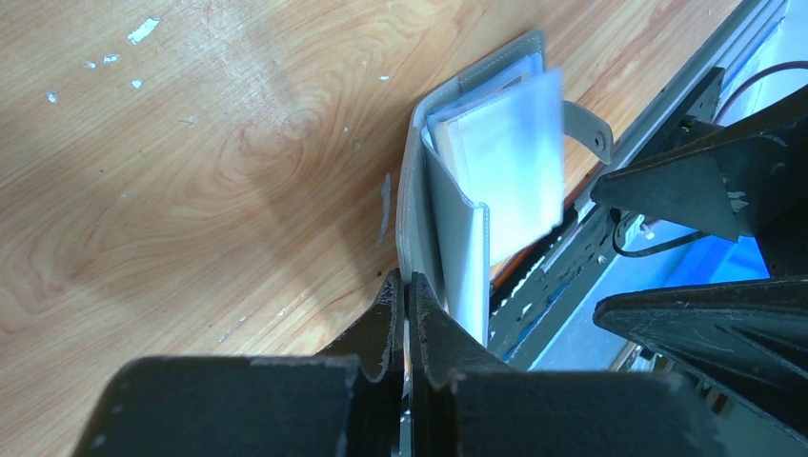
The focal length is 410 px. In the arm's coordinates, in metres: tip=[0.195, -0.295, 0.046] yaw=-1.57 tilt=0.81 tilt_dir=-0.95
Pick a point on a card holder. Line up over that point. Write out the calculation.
Card holder: at (438, 214)
Spot straight below the gripper: (347, 241)
Gap right in the picture ≈ 0.021 m
Gap up in the picture ≈ 0.017 m
Picture right, in the arm's axes = (cos(yaw), sin(yaw)) = (cos(-1.57), sin(-1.57)) = (0.001, -1.000)
Picture up, in the arm's axes = (-sin(yaw), cos(yaw)) = (1.000, 0.001)
Move = gap right × picture right + gap up × picture up = 0.021 × (0.001, -1.000) + 0.017 × (1.000, 0.001) = (0.017, -0.021) m
Target = tip + move = (0.195, -0.295) + (0.017, -0.021) = (0.212, -0.316) m
Distance to move = √(0.017² + (-0.021)²) = 0.027 m
Lined up already (within 0.02 m)? 0.027 ≥ 0.02, so no
